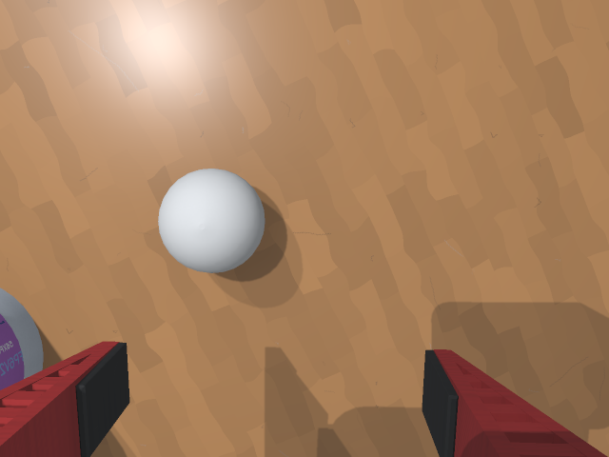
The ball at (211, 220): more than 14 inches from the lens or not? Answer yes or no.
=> No
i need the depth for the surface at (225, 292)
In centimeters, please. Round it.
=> Approximately 21 centimeters
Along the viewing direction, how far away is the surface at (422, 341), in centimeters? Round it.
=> Approximately 22 centimeters
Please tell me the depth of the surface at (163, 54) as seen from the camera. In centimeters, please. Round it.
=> Approximately 20 centimeters
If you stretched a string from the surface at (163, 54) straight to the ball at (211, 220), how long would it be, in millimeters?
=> Approximately 81 millimeters
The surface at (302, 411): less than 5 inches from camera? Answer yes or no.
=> No
